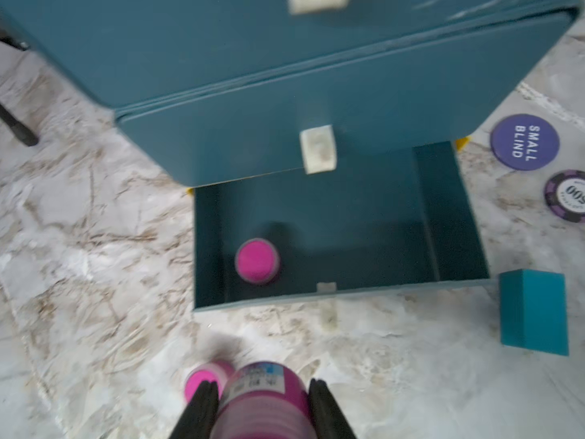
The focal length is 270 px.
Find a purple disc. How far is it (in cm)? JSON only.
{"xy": [523, 140], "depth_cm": 22.8}
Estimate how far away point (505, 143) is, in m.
0.231
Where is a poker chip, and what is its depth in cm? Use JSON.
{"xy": [576, 194], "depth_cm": 21.2}
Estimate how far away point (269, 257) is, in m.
0.210
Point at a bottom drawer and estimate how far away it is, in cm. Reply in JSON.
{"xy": [372, 225], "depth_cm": 23.7}
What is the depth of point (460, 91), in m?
0.123
